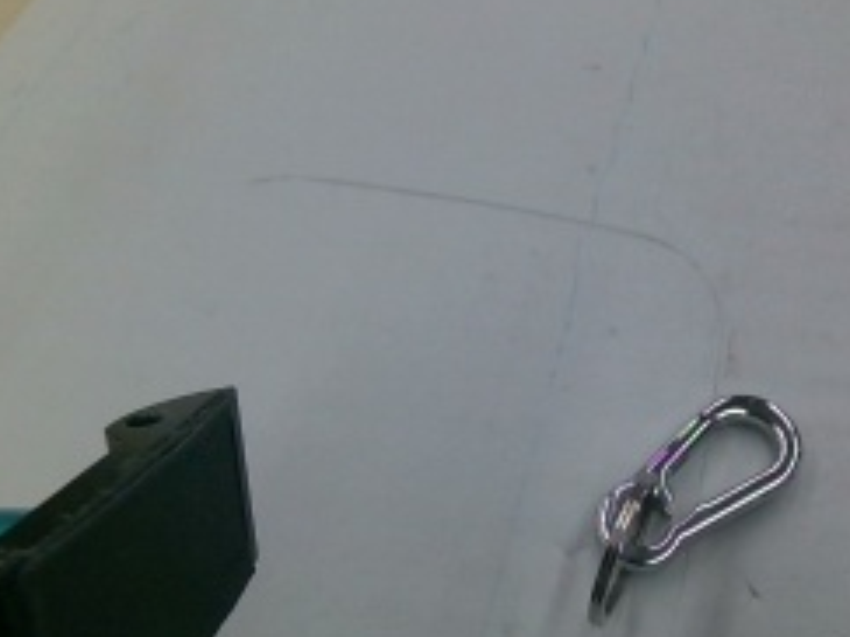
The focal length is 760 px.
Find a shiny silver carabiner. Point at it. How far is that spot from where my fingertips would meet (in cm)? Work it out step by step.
Where the fingertips would meet: at (600, 427), depth ≈ 11.4 cm
Shiny silver carabiner: at (641, 502), depth ≈ 15.7 cm
Ahead = object depth - fingertip depth = 15.7 - 11.4 = 4.3 cm
Right of the fingertips ≈ 1.2 cm
Down from the fingertips ≈ 1.8 cm
Distance = √(ahead² + right² + down²) = √(4.3² + 1.2² + 1.8²) = 4.8 cm
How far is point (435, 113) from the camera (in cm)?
21.6
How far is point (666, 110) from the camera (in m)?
0.210
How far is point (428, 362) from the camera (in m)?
0.179
